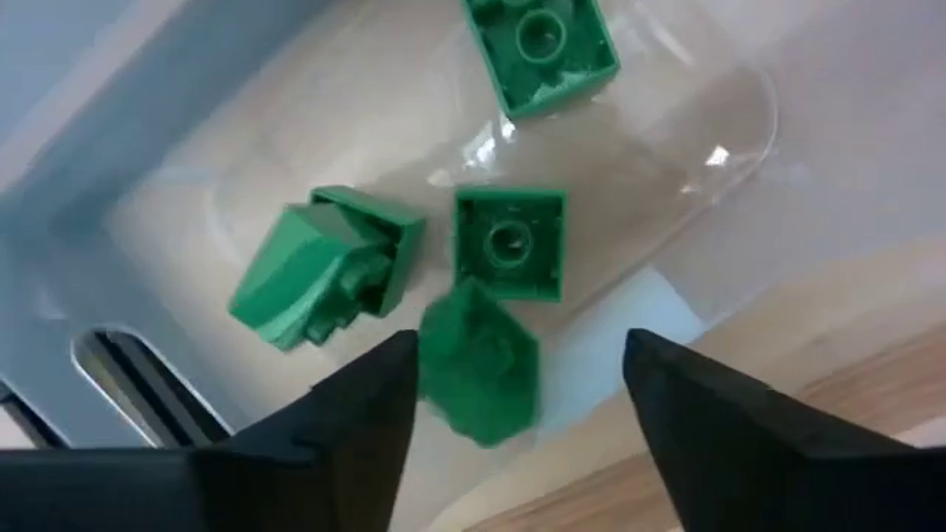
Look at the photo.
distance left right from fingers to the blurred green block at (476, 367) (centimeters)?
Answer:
From here, 1.0 centimeters left.
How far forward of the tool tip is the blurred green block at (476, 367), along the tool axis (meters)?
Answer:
0.013 meters.
